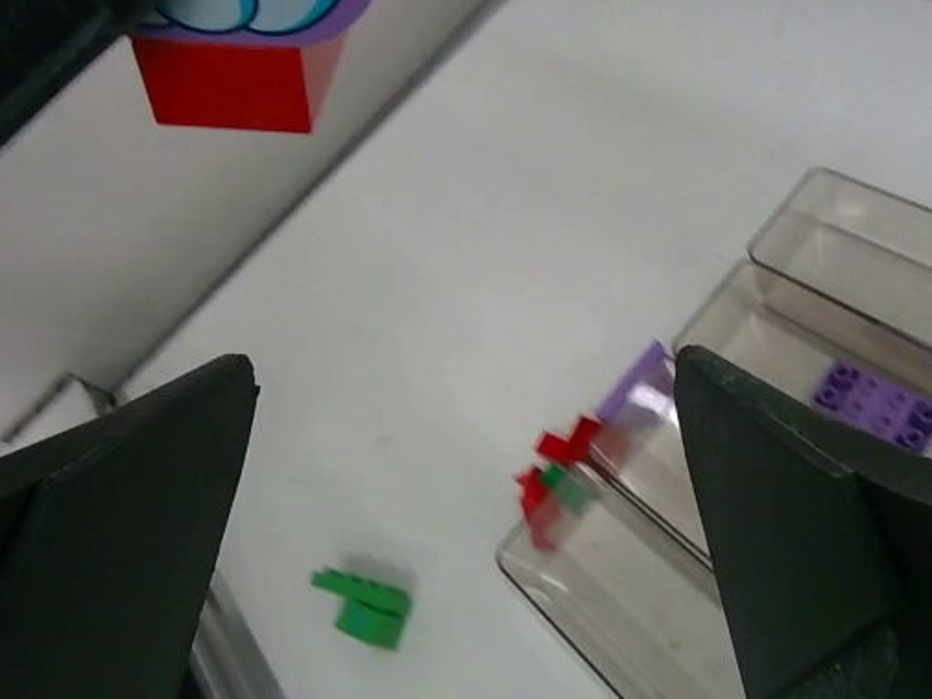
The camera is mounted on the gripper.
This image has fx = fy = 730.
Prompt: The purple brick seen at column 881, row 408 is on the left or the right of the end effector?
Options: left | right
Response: right

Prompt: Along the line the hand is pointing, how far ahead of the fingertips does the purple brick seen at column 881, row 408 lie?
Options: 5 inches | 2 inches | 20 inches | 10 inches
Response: 5 inches

